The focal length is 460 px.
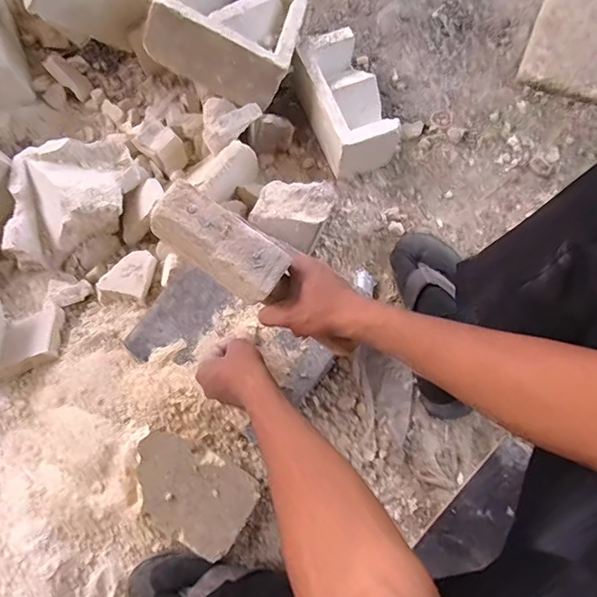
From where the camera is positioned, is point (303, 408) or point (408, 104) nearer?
point (303, 408)

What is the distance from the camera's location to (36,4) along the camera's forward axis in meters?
0.670

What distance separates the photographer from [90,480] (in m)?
0.551

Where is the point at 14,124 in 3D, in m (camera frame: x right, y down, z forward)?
(-0.491, -0.301, 0.799)

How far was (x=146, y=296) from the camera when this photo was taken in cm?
67.4

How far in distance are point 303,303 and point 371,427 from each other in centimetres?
26.7

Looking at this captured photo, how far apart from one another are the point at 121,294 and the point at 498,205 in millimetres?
600

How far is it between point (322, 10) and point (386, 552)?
2.923 ft

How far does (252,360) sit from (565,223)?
0.334m

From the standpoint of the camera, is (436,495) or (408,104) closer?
(436,495)

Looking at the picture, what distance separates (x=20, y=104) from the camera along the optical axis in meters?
0.794

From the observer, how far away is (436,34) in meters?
0.844

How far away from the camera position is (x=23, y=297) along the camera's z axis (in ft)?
2.321

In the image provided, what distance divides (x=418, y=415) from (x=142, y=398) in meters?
0.373

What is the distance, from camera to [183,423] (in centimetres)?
57.4

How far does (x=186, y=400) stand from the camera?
1.904 ft

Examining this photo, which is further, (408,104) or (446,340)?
(408,104)

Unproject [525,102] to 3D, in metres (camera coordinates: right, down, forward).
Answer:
(0.378, -0.326, 0.771)

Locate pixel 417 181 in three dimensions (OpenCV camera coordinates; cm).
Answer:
(19.6, -19.4, 76.5)

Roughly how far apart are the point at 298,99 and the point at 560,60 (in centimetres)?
43.4

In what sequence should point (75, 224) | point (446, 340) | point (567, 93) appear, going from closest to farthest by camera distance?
point (446, 340), point (75, 224), point (567, 93)

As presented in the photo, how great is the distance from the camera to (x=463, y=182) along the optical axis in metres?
0.760

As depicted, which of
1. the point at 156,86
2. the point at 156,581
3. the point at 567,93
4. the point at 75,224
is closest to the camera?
the point at 156,581
